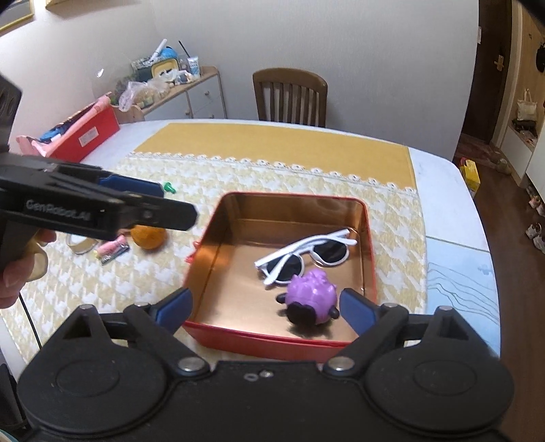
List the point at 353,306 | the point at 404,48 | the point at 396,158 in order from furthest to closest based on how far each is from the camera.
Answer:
the point at 404,48 > the point at 396,158 > the point at 353,306

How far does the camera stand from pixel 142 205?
0.401ft

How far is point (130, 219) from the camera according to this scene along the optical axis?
0.377 ft

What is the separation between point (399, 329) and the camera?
75mm

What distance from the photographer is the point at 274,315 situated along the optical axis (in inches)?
10.51

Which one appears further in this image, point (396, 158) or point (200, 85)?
point (200, 85)

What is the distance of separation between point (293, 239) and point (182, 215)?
20.4 cm

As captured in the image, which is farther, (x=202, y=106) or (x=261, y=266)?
(x=202, y=106)

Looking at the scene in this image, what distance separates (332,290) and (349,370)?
0.597 ft

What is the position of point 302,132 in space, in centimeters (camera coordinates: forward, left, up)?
(55.6, -8.3, 23.3)

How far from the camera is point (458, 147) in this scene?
1.811 m

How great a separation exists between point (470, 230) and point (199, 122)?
0.710 metres

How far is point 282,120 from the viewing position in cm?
122.4

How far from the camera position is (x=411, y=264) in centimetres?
29.5

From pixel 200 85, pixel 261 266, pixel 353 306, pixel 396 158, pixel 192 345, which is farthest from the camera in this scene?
pixel 200 85

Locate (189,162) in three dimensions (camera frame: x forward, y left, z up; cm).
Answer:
(51.3, 16.6, 14.9)

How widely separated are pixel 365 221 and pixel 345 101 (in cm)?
104.2

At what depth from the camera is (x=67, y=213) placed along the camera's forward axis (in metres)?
0.085

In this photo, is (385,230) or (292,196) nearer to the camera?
(292,196)

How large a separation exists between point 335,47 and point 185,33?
787 mm

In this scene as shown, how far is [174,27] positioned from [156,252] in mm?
1347

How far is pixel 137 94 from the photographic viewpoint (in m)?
0.745

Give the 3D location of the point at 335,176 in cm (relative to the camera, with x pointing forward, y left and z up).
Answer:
(42.9, -11.9, 9.8)
